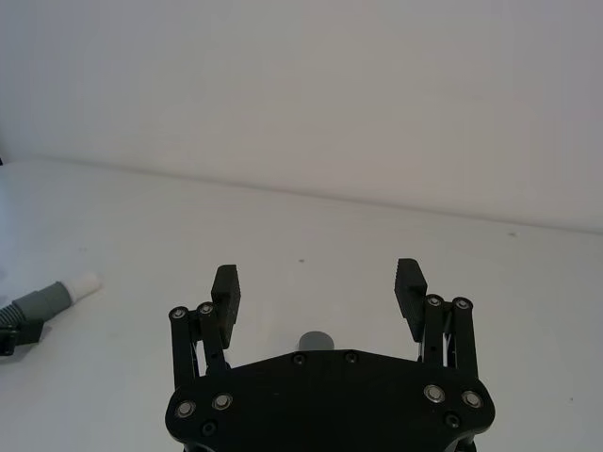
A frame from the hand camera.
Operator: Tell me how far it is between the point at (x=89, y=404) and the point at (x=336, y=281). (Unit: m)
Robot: Roughly 0.241 m in a straight line.
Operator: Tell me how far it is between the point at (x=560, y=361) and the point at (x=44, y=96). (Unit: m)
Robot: Roughly 0.796 m in a straight line.
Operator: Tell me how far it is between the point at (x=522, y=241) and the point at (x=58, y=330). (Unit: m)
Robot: Roughly 0.506 m in a straight line.
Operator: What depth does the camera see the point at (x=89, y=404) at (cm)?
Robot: Around 27.3 cm.
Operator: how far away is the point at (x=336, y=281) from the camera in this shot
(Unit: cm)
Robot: 39.4 cm from the camera.
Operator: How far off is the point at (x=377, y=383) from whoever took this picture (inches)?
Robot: Estimated at 4.2 in.
